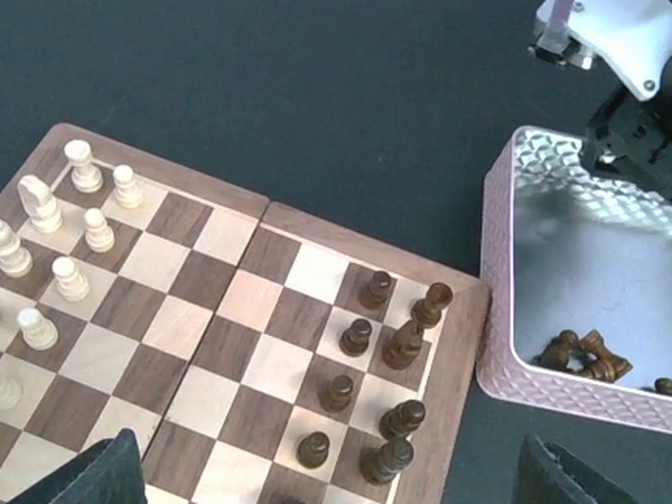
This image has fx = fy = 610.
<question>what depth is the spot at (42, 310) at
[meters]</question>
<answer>0.317</answer>
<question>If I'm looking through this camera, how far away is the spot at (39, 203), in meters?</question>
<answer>0.318</answer>
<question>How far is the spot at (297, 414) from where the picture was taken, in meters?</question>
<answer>0.311</answer>
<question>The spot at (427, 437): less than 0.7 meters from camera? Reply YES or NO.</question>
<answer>YES</answer>
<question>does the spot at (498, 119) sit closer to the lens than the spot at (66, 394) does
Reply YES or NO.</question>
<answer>NO</answer>
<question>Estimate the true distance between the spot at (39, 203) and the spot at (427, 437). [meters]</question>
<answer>0.237</answer>
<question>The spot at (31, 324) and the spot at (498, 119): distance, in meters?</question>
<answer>0.352</answer>
